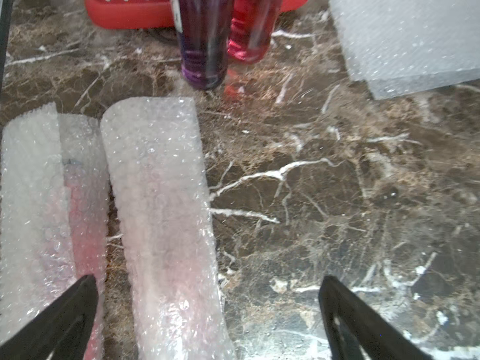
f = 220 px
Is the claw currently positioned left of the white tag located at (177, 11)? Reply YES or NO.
NO.

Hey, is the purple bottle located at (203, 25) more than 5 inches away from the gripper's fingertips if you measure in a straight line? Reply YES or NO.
YES.

